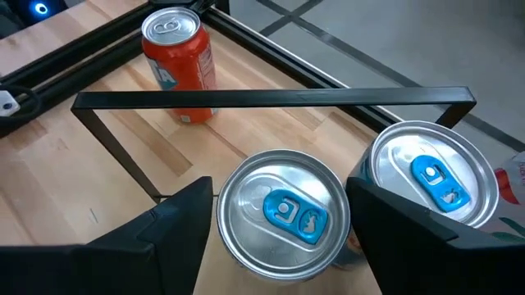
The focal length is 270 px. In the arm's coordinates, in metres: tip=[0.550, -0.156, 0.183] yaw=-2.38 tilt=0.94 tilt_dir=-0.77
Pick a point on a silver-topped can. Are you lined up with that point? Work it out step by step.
Silver-topped can: pixel (282, 215)
Spot straight below the gripper: (286, 191)
Gap right in the image ≈ -0.003 m
Gap up in the image ≈ -0.011 m
Image right, in the arm's axes = (cos(yaw), sin(yaw)) = (cos(-2.38), sin(-2.38)) = (-0.724, -0.690)
Image up, in the arm's axes = (-sin(yaw), cos(yaw)) = (0.690, -0.724)
Move = gap right × image right + gap up × image up = -0.003 × (-0.724, -0.690) + (-0.011) × (0.690, -0.724) = (-0.005, 0.010) m
Target = tip + move = (0.550, -0.156) + (-0.005, 0.010) = (0.545, -0.146) m
Length of the move = √((-0.005)² + 0.010²) = 0.011 m
Lined up (within 0.02 m)? 0.011 < 0.02, so yes
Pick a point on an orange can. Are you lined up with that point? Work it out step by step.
Orange can: pixel (181, 66)
Spot straight below the gripper: (286, 191)
Gap right in the image ≈ -0.091 m
Gap up in the image ≈ 0.159 m
Image right, in the arm's axes = (cos(yaw), sin(yaw)) = (cos(-2.38), sin(-2.38)) = (-0.724, -0.690)
Image up, in the arm's axes = (-sin(yaw), cos(yaw)) = (0.690, -0.724)
Move = gap right × image right + gap up × image up = -0.091 × (-0.724, -0.690) + 0.159 × (0.690, -0.724) = (0.176, -0.052) m
Target = tip + move = (0.550, -0.156) + (0.176, -0.052) = (0.726, -0.208) m
Length of the move = √(0.176² + (-0.052)²) = 0.184 m
Lined up (within 0.02 m)? 0.184 ≥ 0.02, so no
